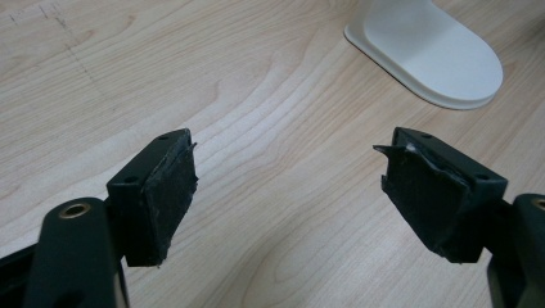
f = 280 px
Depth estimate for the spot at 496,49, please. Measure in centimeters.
27.1cm
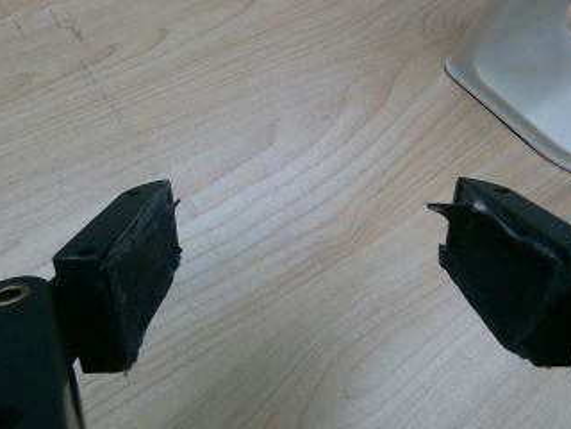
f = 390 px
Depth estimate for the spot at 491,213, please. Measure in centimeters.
8.9cm
